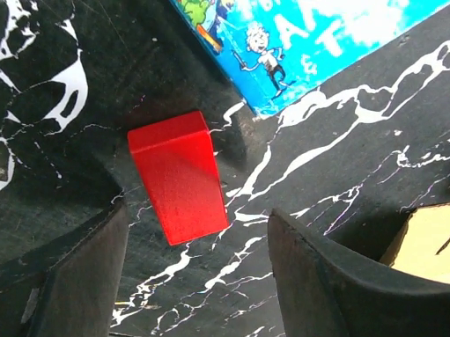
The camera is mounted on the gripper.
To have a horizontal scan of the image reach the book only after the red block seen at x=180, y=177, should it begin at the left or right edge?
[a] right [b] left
b
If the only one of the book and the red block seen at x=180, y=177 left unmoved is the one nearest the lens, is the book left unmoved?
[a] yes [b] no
a
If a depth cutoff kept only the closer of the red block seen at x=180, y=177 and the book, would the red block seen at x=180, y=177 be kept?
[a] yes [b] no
b
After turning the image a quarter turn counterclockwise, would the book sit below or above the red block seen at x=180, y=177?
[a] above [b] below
a
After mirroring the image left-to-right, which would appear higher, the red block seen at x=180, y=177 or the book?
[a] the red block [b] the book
b
